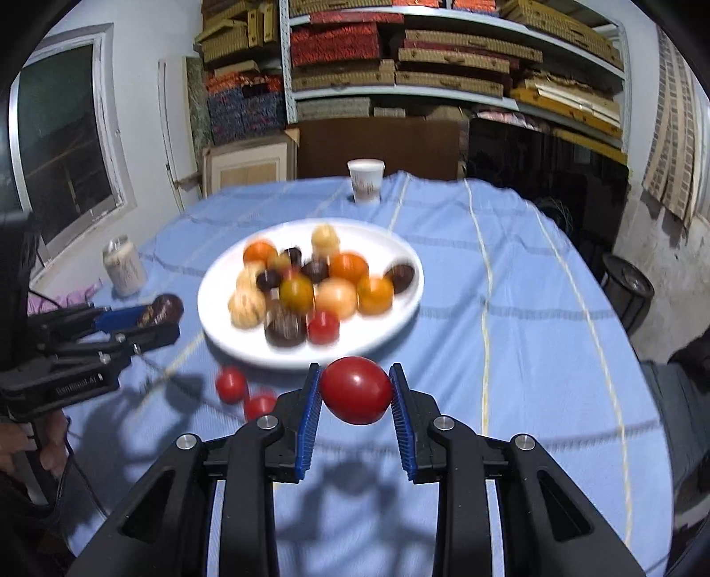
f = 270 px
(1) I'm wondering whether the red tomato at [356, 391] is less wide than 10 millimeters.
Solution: No
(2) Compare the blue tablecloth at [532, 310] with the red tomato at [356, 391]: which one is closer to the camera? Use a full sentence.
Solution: Measured from the camera, the closer of the blue tablecloth at [532, 310] and the red tomato at [356, 391] is the red tomato.
